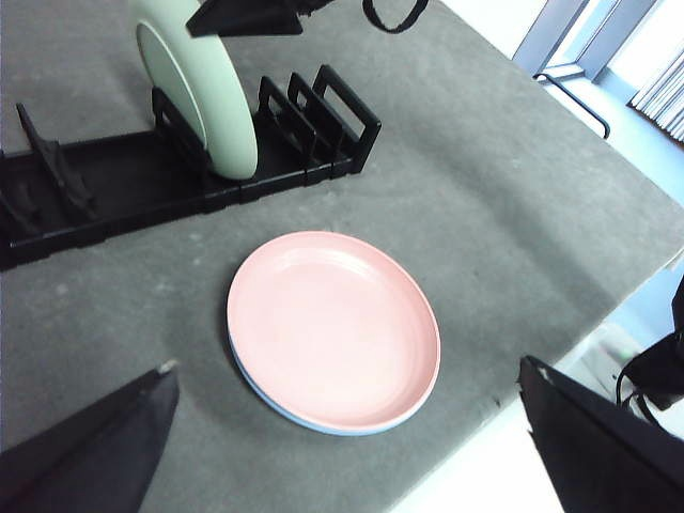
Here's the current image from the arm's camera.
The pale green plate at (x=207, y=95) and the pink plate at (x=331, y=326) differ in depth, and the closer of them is the pale green plate.
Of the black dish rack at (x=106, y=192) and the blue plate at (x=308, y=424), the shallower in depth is the blue plate.
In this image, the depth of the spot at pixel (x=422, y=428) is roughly 438 mm.
